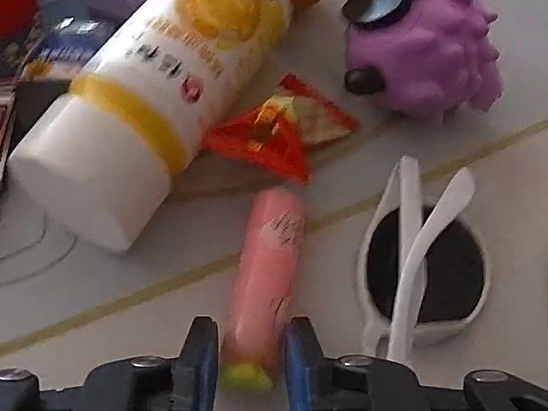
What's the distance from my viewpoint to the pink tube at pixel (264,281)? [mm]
Along the camera's viewing axis, the pink tube at pixel (264,281) is 164 millimetres out.
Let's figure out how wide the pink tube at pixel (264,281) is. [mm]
A grasp on the pink tube at pixel (264,281) requires a jaw opening of about 15 millimetres.
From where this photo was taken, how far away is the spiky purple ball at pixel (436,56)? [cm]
The spiky purple ball at pixel (436,56) is at a depth of 18 centimetres.
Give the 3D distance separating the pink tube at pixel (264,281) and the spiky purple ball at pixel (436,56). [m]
Between the pink tube at pixel (264,281) and the spiky purple ball at pixel (436,56), the distance is 0.09 metres.
